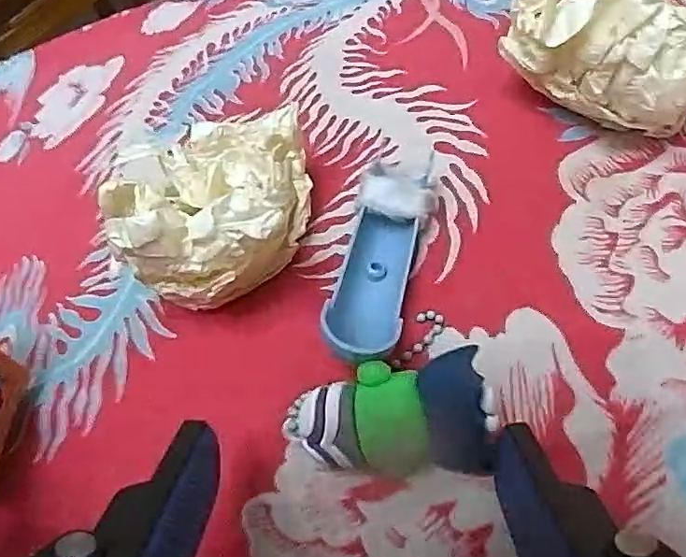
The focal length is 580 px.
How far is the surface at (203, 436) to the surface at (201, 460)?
0.5 cm.

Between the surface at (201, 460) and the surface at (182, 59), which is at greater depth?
The surface at (182, 59).

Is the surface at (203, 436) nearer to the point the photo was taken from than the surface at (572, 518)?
No.

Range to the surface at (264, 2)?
28.4 cm.

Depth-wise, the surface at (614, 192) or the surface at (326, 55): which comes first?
The surface at (614, 192).

